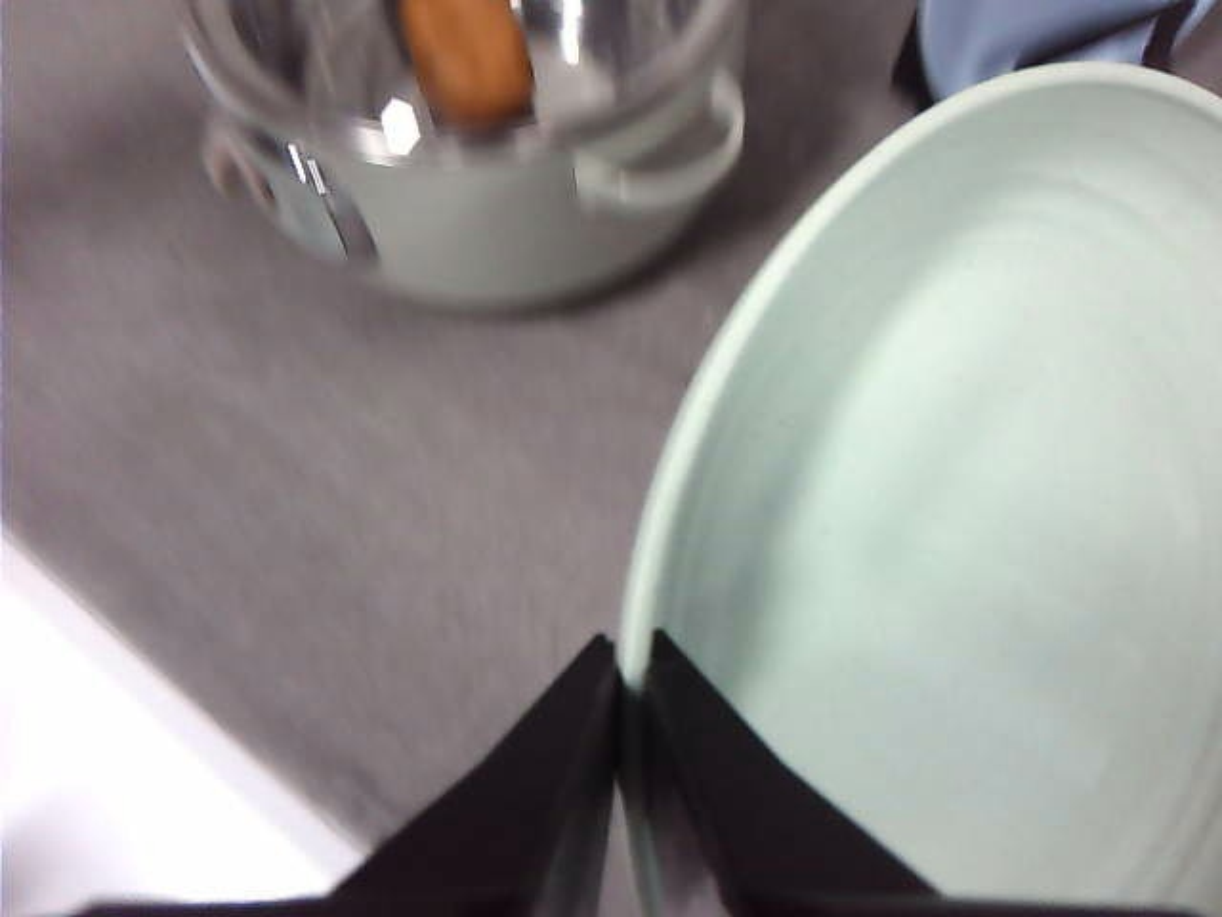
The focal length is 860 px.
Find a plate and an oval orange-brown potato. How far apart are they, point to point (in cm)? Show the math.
Plate: pixel (930, 543), depth ≈ 17.0 cm
Oval orange-brown potato: pixel (468, 42), depth ≈ 38.3 cm
Difference in the image plane ≈ 23.8 cm
Depth difference = 38.3 - 17.0 = 21.3 cm
Distance = sqrt(difference in the image plane^2 + depth difference^2) = sqrt(23.8^2 + 21.3^2) = 31.9 cm
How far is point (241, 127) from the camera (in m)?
0.341
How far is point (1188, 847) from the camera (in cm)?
18.3
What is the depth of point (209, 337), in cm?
43.5
